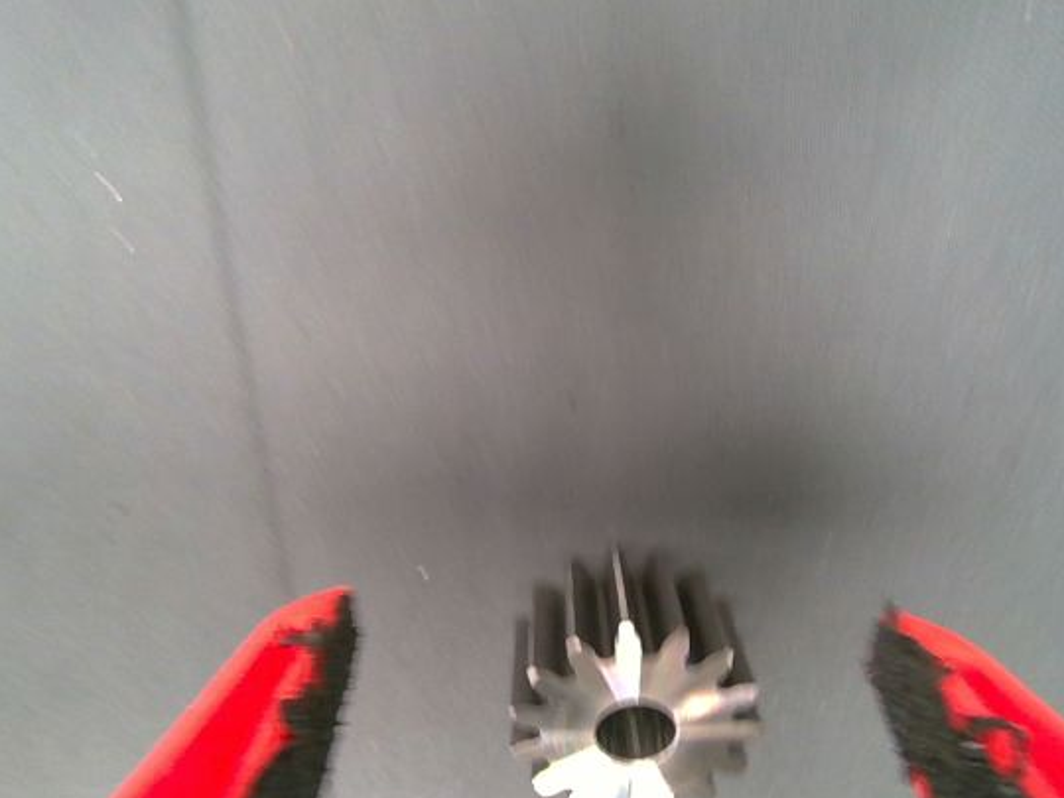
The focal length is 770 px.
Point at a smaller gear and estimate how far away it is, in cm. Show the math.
Position in the image: (635, 694)
Edge pixels: (515, 686), (755, 686)
Span in pixels = 755 − 515 = 240 px
Actual span ≈ 4.7 cm
Depth = focal length × actual span ÷ span in pixels = 770 × 4.7 ÷ 240 = 15.1 cm
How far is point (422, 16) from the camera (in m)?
0.13
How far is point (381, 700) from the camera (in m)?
0.19
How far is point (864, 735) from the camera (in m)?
0.20
